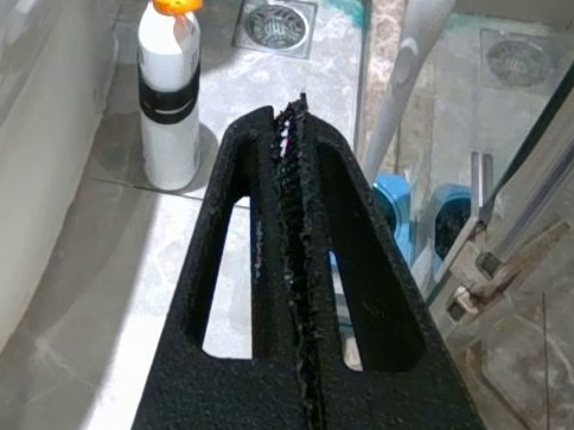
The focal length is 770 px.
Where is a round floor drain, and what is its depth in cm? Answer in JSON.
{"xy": [273, 26], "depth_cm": 94.3}
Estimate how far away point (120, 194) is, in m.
0.808
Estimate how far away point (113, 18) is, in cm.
94.2
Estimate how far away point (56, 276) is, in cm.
75.7
